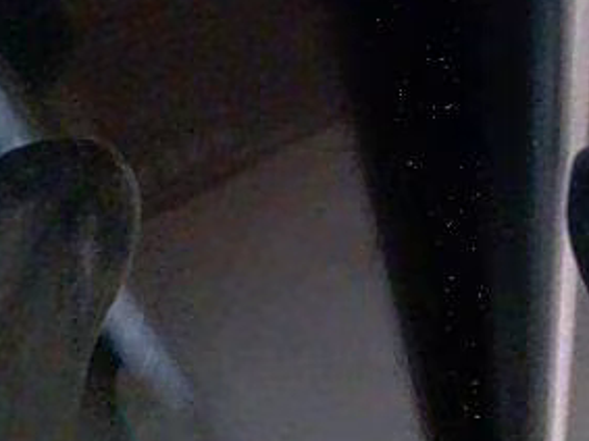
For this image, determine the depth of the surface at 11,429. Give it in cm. 6.7cm
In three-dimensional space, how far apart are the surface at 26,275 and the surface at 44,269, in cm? 0.3cm
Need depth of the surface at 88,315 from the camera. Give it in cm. 8.7cm
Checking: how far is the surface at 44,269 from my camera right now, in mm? 73mm
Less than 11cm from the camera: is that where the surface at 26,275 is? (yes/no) Yes
